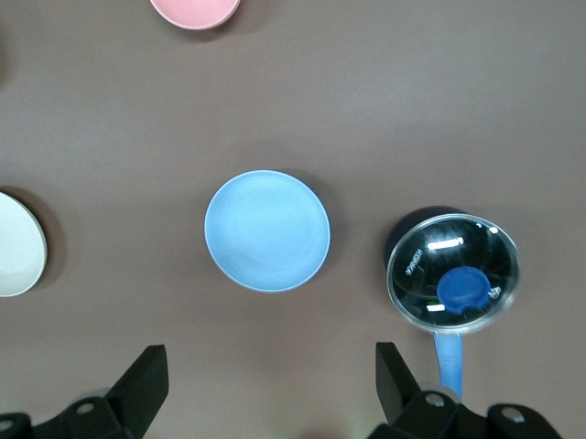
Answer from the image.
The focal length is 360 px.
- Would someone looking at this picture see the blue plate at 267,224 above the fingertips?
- yep
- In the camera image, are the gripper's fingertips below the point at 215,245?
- yep
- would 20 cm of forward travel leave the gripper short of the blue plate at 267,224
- yep
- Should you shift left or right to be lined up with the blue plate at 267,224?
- left
